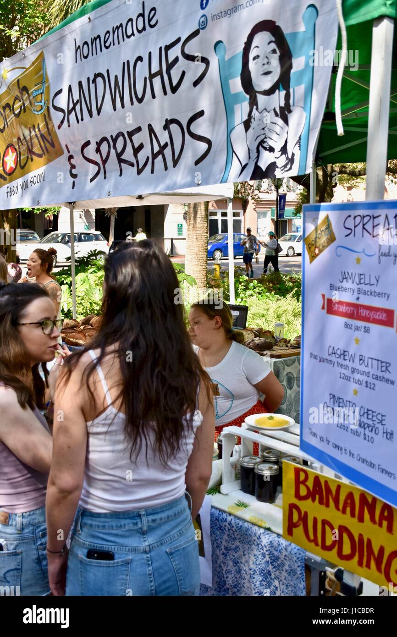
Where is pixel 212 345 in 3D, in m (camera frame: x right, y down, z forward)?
(0.09, 0.17, 3.37)

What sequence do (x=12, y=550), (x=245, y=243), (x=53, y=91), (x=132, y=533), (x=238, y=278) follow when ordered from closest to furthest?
(x=132, y=533) < (x=12, y=550) < (x=53, y=91) < (x=238, y=278) < (x=245, y=243)

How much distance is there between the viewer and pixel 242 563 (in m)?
2.15

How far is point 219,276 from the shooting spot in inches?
540

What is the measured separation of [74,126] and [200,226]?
22.9 ft

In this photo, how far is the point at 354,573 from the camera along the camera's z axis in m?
1.78

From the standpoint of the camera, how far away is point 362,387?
1.63 m

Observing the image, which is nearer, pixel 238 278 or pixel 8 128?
pixel 8 128

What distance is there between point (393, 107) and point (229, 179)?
215cm

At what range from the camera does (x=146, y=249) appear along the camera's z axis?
171 cm

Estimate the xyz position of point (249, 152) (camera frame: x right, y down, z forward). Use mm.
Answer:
(201, -660, 2201)

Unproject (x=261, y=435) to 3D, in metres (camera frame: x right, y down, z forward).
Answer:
(0.26, 0.49, 2.33)

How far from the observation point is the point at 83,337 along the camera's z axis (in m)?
5.74

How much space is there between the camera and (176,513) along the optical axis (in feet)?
5.68

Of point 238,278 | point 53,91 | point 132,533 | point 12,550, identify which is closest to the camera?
point 132,533

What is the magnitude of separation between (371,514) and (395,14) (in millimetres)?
1498

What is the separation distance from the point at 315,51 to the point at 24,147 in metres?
2.89

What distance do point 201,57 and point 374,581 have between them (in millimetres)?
2157

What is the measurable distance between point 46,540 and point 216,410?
146cm

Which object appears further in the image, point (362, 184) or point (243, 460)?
point (362, 184)

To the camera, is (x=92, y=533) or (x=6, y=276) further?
(x=6, y=276)

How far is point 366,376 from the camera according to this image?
1617 mm
